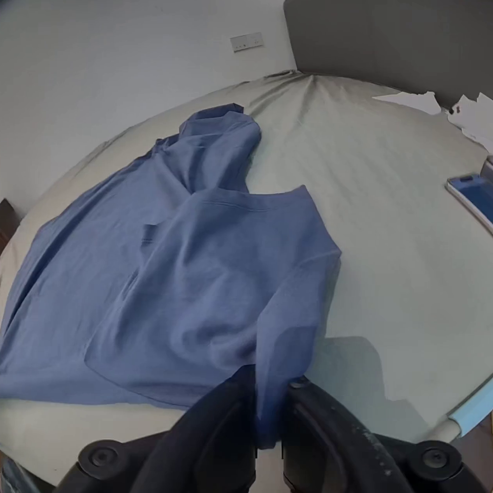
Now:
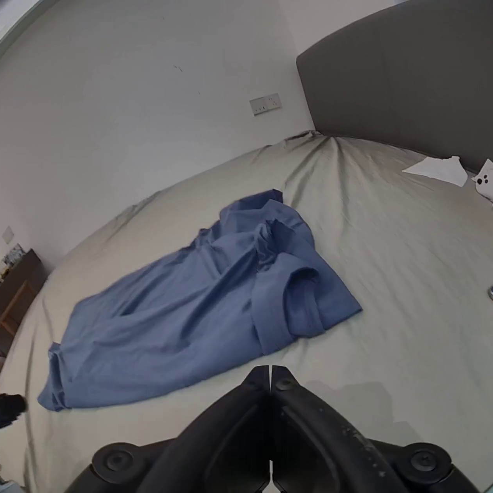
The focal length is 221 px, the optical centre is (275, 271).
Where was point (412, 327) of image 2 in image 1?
[349, 197]
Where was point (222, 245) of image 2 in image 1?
[175, 149]
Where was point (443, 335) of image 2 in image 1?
[387, 207]
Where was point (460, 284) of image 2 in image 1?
[413, 173]
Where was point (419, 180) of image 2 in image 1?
[387, 104]
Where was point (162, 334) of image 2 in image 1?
[102, 226]
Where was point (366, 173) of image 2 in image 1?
[333, 96]
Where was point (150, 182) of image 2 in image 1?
[123, 118]
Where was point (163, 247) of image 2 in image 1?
[123, 164]
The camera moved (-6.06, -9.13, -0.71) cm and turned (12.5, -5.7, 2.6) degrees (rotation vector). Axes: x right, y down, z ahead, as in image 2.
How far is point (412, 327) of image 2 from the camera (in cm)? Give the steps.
Match in image 1: (349, 197)
Lens distortion: too large to triangulate
Depth ≈ 20.6 cm
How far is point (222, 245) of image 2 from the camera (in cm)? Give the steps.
Match in image 1: (175, 149)
Lens distortion: too large to triangulate
Depth ≈ 40.6 cm
